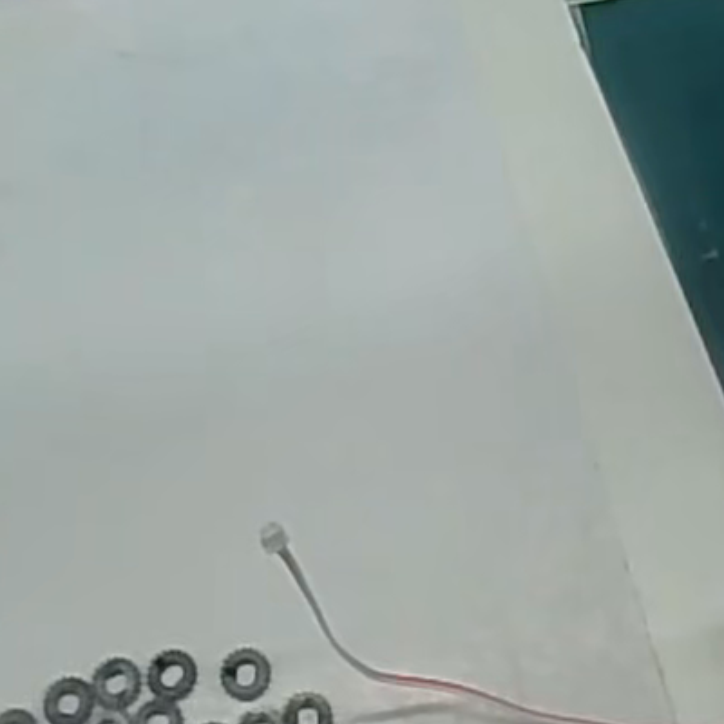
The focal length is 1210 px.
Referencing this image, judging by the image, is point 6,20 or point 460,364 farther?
point 6,20

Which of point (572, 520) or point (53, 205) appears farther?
point (53, 205)

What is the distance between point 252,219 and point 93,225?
41mm

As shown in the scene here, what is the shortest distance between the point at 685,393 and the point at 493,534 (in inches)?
2.25

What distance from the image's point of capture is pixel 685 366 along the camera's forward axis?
0.289m

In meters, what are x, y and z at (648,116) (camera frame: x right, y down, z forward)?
(0.075, -0.064, 0.318)

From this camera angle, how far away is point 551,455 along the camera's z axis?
0.279 m

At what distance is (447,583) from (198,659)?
0.057 m

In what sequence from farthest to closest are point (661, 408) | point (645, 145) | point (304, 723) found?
point (645, 145) → point (661, 408) → point (304, 723)

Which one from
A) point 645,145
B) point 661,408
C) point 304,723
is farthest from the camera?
point 645,145

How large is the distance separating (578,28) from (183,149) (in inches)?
4.43

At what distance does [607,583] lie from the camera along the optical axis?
10.57 inches

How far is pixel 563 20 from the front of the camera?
1.077 ft

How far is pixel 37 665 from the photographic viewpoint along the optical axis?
0.851ft

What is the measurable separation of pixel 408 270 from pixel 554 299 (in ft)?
0.120

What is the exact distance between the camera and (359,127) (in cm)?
31.8

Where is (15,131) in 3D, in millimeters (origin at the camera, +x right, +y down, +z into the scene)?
(-92, -61, 313)

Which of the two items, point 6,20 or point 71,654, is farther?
point 6,20

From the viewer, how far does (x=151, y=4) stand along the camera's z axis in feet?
1.082

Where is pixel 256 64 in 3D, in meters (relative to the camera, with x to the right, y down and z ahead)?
(-0.029, -0.081, 0.325)

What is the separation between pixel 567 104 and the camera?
0.317 metres

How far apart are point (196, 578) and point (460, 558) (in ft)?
0.192

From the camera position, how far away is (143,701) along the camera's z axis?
0.256 meters
